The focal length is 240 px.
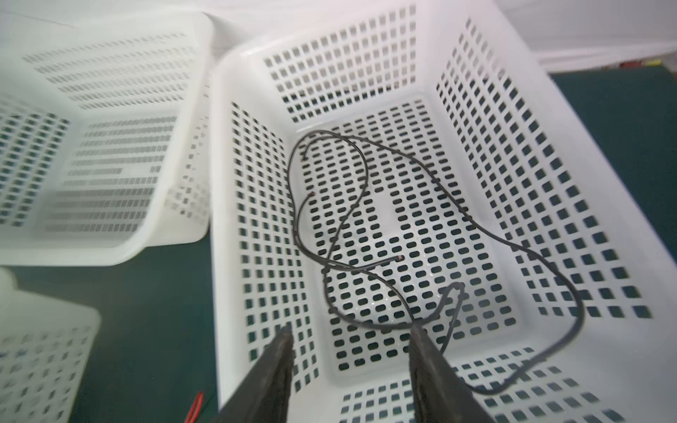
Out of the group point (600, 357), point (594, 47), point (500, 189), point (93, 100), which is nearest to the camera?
point (600, 357)

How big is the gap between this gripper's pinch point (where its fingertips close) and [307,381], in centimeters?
14.0

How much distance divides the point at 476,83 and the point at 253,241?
24.4 centimetres

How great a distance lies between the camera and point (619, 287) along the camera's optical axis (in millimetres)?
145

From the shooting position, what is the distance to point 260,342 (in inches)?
6.59

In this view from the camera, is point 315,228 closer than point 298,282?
No

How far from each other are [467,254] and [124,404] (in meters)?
0.382

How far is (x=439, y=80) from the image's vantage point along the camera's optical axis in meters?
0.279

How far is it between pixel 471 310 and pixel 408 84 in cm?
24.7

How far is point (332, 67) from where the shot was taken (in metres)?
0.268

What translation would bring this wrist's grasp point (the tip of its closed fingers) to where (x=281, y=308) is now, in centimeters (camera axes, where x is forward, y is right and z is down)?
(10.4, -5.6, 3.1)

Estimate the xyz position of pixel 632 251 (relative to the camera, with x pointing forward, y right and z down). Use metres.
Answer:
(0.137, 0.162, 0.026)

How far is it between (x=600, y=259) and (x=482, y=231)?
3.59 inches

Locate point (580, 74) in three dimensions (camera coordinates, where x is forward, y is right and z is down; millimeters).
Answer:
(285, 276, -146)

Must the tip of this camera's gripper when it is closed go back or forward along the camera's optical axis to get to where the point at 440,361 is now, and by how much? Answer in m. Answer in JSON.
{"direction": "back", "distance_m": 0.017}

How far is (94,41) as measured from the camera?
295 mm

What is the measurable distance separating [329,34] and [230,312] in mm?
249

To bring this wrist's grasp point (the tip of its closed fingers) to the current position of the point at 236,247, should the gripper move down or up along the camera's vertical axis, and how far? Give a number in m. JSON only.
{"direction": "up", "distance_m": 0.020}

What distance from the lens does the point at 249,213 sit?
20.1 cm

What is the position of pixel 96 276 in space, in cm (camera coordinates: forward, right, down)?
(29.8, -32.0, 8.6)

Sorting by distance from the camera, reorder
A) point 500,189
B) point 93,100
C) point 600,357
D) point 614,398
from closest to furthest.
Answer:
point 614,398 → point 600,357 → point 500,189 → point 93,100

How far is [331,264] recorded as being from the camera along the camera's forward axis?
0.254 m

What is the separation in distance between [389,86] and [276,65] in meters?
0.135

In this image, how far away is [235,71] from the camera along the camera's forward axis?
23.7cm

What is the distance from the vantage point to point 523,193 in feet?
0.650

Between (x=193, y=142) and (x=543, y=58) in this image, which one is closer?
(x=193, y=142)
